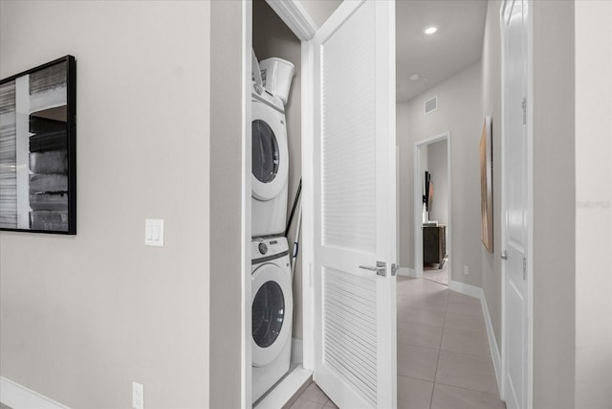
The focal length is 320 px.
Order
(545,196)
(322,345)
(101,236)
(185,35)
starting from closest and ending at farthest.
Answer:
(545,196) < (185,35) < (101,236) < (322,345)

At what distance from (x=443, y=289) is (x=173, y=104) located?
4.64m

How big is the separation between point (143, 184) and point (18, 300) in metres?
1.26

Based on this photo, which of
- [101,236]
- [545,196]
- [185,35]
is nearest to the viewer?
[545,196]

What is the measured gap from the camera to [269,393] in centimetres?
201

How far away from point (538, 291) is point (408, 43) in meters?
3.63

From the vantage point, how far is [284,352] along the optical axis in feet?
7.11

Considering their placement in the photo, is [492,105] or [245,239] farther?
[492,105]

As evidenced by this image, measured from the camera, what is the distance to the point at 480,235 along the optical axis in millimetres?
4219

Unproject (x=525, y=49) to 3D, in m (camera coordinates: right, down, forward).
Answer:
(0.91, -0.64, 1.34)

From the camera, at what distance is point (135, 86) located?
4.68ft

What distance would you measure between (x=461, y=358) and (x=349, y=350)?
1.26m

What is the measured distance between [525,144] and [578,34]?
56 cm

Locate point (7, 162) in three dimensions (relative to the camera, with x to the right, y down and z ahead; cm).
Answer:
(-176, -25, 191)

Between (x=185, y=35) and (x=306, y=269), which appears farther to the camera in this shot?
(x=306, y=269)

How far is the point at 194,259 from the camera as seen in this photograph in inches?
49.8

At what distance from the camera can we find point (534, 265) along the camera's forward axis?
4.00ft

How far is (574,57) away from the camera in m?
0.87

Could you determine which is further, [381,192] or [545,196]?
[381,192]

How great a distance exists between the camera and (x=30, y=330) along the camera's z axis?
1832mm

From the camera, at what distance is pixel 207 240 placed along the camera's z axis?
4.04 feet

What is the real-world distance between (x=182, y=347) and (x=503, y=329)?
1.77 metres

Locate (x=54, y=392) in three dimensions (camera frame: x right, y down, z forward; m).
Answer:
(-1.34, 1.00, 1.72)
